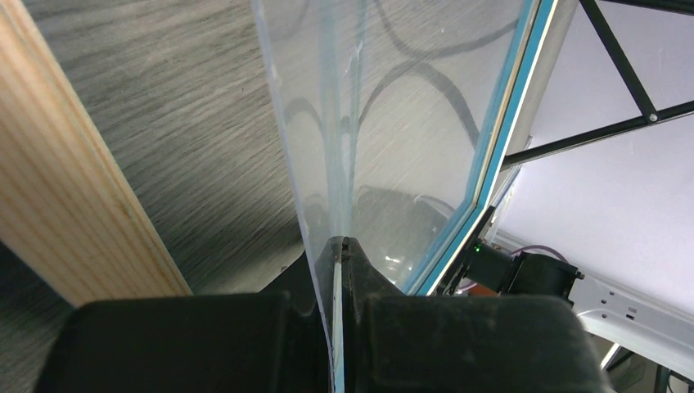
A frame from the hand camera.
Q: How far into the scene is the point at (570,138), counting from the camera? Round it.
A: It's roughly 15 inches from the lens.
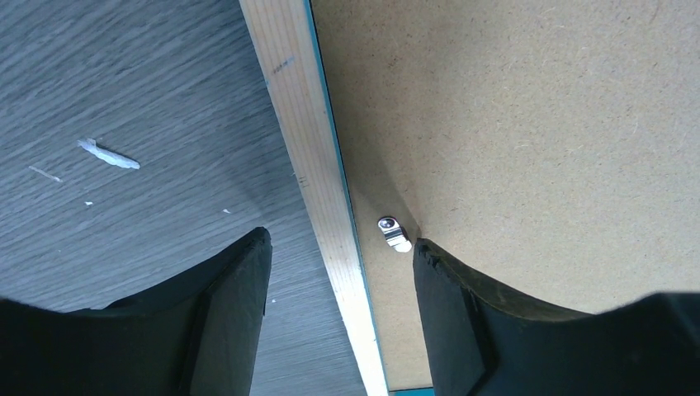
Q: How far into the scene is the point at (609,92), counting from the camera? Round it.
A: It's roughly 4 inches from the lens.
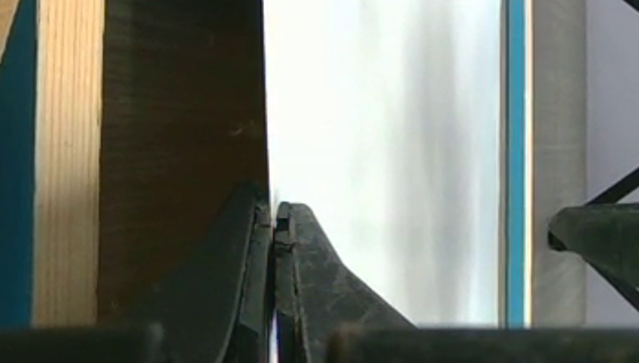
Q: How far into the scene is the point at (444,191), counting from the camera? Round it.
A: It's roughly 13 inches from the lens.
